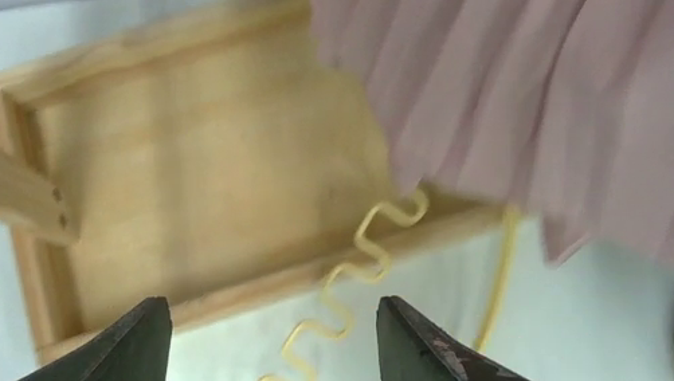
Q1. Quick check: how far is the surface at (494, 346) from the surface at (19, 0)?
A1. 50 centimetres

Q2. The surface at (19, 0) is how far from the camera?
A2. 51 centimetres

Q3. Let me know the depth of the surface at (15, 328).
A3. 43 centimetres

